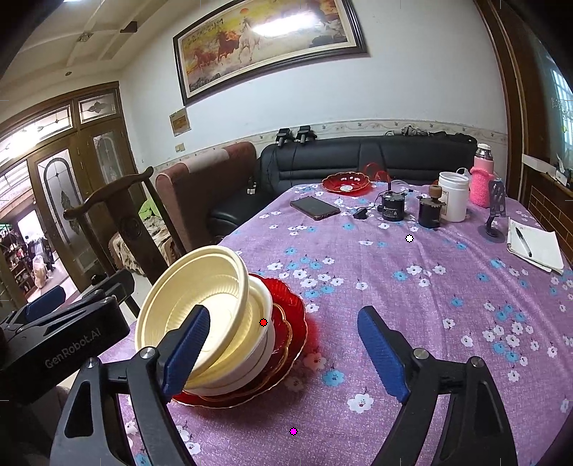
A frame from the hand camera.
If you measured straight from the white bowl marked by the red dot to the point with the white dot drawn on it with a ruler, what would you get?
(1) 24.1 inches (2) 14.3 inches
(2)

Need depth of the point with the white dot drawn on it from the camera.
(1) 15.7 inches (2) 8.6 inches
(1)

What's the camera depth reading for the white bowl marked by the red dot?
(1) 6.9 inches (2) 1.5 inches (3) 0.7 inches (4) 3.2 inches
(1)

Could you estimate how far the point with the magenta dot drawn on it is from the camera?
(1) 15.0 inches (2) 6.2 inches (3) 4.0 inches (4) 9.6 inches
(2)

